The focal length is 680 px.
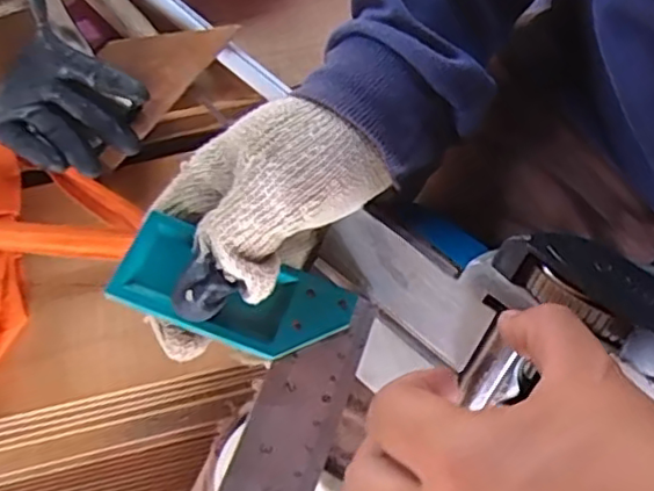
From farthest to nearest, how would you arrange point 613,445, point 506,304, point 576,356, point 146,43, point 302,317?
point 146,43 → point 302,317 → point 506,304 → point 576,356 → point 613,445

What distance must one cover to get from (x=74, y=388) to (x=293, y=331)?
0.33 m

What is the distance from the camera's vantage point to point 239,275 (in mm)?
295

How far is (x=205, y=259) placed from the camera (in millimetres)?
294

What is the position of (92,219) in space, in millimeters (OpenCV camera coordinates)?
(-194, -25, 616)

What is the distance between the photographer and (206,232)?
0.977 ft

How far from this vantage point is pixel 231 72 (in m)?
0.61

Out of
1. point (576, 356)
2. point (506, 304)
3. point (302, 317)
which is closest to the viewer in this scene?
point (576, 356)

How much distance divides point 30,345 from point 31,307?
0.03m

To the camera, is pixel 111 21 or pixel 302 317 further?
pixel 111 21

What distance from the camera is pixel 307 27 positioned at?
0.61 meters

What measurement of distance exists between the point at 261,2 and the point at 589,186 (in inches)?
15.57

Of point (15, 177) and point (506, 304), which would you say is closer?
point (506, 304)

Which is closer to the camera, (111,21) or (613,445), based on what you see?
(613,445)

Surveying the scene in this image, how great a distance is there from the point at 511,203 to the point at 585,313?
119 mm

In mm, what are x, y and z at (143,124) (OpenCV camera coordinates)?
(-156, -107, 612)

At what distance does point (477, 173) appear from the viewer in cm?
37.9

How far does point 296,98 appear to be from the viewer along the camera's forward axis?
31.0cm

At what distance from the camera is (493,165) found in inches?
14.88

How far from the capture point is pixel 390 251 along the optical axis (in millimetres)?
310

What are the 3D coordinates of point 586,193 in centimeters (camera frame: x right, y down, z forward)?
(14.5, -2.9, 36.6)

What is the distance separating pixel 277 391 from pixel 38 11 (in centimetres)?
45.2

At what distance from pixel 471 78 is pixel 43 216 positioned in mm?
438
